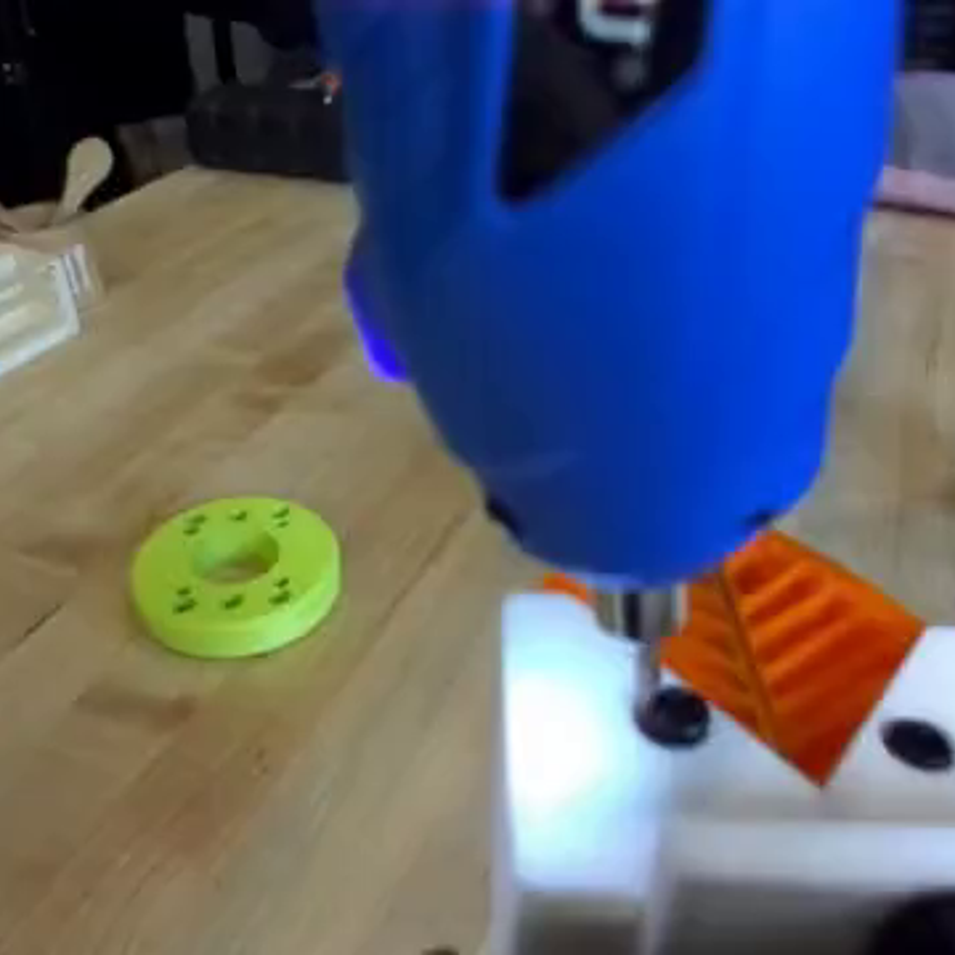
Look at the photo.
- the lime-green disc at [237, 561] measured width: 8.8 cm.
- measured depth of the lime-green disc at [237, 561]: 43.1 cm.
